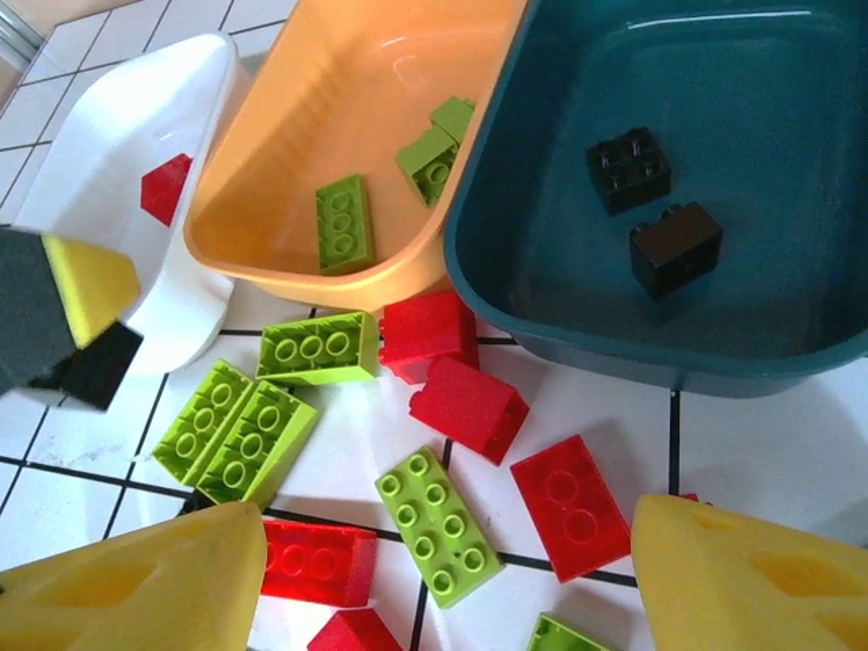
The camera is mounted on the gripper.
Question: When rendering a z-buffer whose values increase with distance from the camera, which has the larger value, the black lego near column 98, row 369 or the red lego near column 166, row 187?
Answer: The red lego.

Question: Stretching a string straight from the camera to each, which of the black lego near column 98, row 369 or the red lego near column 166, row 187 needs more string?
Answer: The red lego.

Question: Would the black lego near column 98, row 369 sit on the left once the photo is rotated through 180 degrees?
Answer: No.

